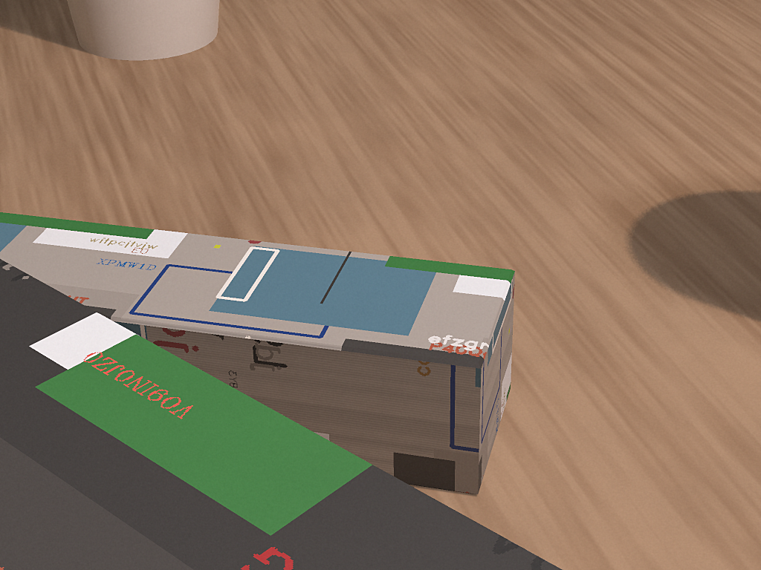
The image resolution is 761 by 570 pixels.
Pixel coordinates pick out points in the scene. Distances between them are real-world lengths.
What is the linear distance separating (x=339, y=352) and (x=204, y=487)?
12.4 centimetres

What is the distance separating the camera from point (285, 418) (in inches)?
8.26

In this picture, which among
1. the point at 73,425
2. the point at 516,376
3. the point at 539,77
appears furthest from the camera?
the point at 539,77

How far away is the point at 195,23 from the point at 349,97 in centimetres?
8.5

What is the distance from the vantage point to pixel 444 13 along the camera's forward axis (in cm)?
62.2

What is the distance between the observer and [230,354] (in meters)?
0.327

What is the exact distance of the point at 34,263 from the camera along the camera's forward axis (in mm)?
354

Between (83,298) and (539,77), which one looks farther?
(539,77)

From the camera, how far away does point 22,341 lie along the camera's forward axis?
0.230 metres

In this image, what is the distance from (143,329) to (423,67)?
0.268 meters

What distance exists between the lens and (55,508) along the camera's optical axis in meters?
0.193

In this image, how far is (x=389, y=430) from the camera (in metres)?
0.326

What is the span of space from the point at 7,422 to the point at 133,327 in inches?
4.74

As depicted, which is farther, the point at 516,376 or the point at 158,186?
the point at 158,186

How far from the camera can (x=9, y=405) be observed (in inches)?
8.43

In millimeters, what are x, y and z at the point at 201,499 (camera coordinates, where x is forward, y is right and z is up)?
(194, -25, -30)

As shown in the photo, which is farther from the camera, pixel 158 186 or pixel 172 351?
pixel 158 186

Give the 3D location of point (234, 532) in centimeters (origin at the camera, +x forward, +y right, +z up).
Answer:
(18.8, -2.0, -3.4)

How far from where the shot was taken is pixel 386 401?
1.057ft

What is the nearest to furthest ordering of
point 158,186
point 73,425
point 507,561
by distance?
1. point 507,561
2. point 73,425
3. point 158,186

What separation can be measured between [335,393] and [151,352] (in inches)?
4.06

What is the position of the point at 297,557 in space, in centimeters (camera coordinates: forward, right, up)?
(18.3, -1.1, -3.6)

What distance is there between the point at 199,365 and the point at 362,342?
0.136 feet
